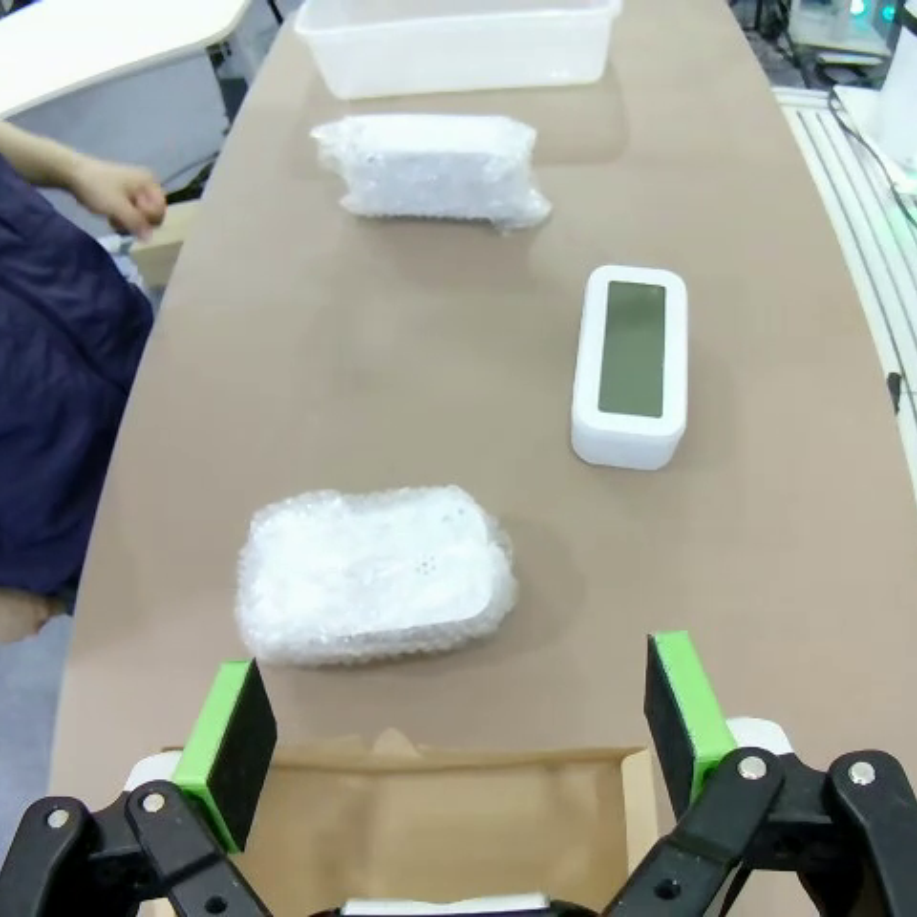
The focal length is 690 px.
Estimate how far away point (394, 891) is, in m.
0.345
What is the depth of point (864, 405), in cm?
44.4
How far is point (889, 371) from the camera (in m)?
0.577
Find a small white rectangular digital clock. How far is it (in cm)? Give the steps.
Pixel: (631, 367)
Edge pixels: (577, 363), (686, 372)
Apparent size = √((686 − 577)² + (372 − 363)²) = 109 px
True size ≈ 7.0 cm
Distance = focal length × true size ÷ apparent size = 690 × 7.0 ÷ 109 = 44.3 cm
